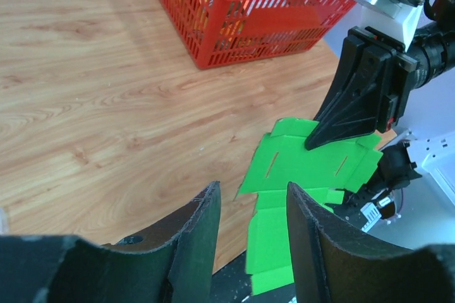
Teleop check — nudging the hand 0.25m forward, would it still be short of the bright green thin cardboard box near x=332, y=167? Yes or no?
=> no
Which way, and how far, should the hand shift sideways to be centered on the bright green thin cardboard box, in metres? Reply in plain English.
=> 0.100m right to line up with the bright green thin cardboard box.
